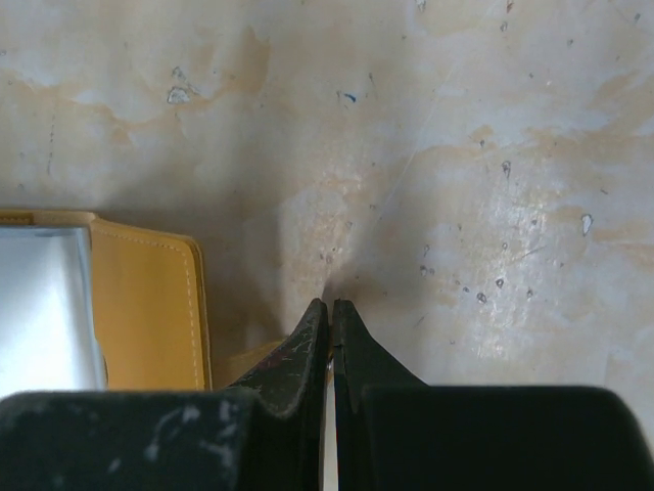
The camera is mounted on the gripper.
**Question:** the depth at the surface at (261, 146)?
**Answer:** It's roughly 149 mm from the lens.

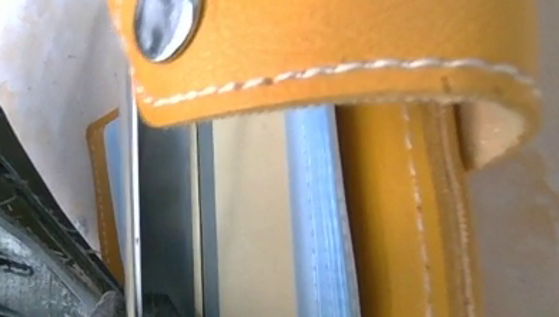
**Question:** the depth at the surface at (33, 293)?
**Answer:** It's roughly 166 mm from the lens.

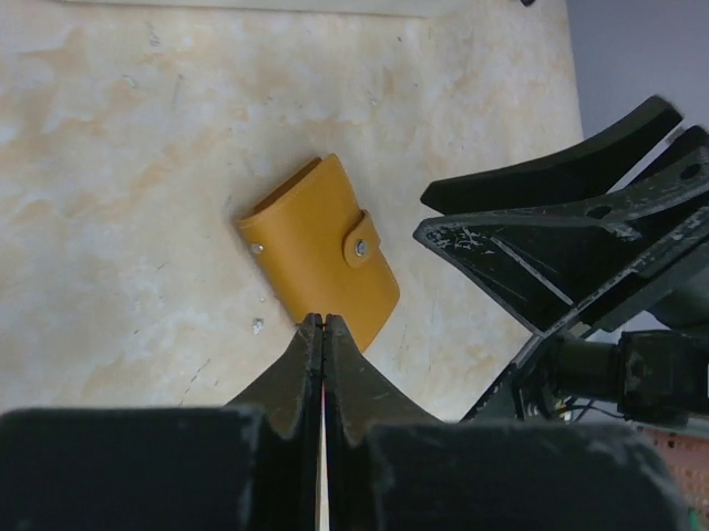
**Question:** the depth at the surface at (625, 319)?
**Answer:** It's roughly 225 mm from the lens.

